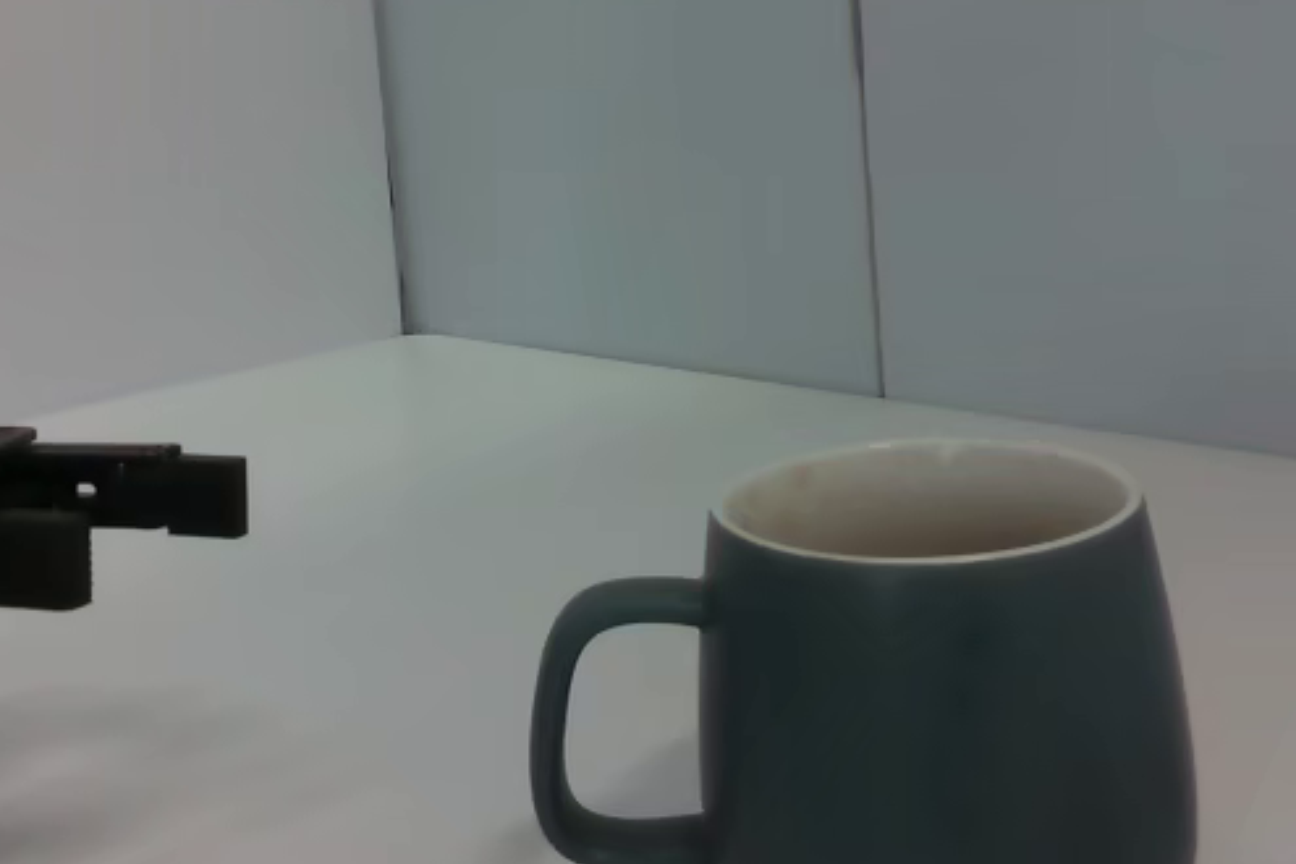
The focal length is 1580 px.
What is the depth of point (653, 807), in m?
0.374
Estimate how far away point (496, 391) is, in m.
0.823
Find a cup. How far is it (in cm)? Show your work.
Position in the image: (949, 695)
Endpoints: (538, 683), (1182, 683)
Size in pixels = 1182 - 538 = 644 px
Actual size ≈ 11.8 cm
Distance from the camera = focal length · actual size / size in pixels = 1580 · 11.8 / 644 = 29.0 cm
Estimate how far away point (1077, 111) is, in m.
0.619
